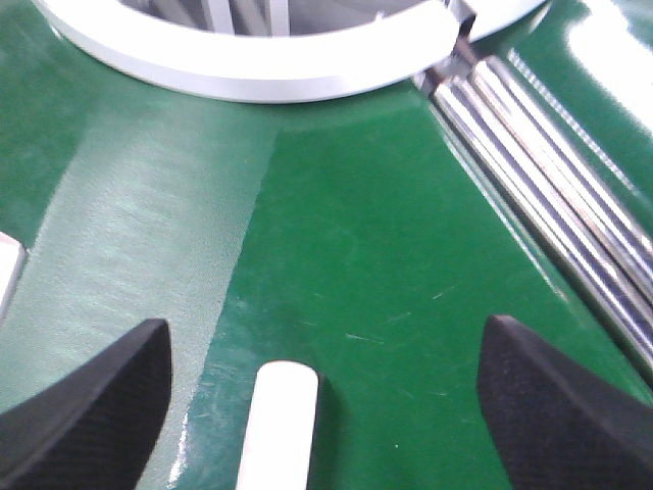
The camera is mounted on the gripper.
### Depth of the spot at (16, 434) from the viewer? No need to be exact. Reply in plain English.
Measured from the camera, the spot at (16, 434) is 73 millimeters away.

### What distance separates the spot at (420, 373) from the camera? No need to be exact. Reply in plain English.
The estimated depth of the spot at (420, 373) from the camera is 360 millimeters.

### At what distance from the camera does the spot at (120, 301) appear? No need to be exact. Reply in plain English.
The z-distance from the camera to the spot at (120, 301) is 377 millimeters.

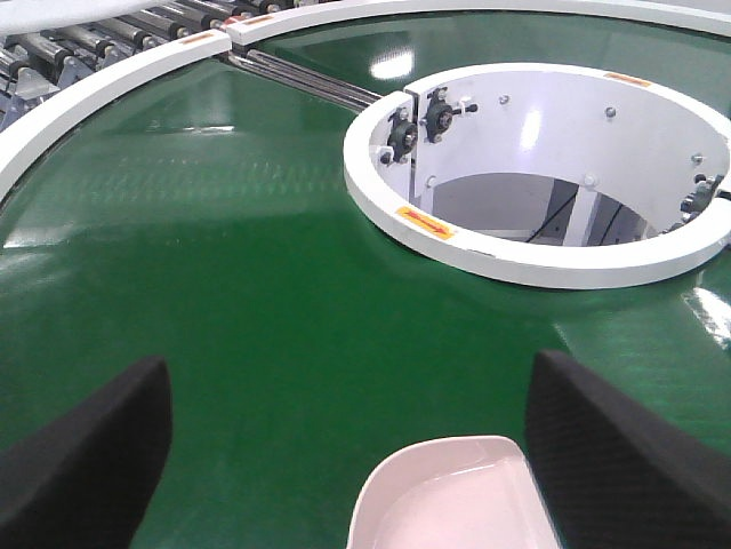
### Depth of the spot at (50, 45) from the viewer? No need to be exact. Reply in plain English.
Measured from the camera, the spot at (50, 45) is 1463 millimeters away.

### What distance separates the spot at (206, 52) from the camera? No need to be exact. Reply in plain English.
The estimated depth of the spot at (206, 52) from the camera is 1248 millimeters.

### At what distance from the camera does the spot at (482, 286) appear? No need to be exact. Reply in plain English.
The z-distance from the camera to the spot at (482, 286) is 655 millimeters.

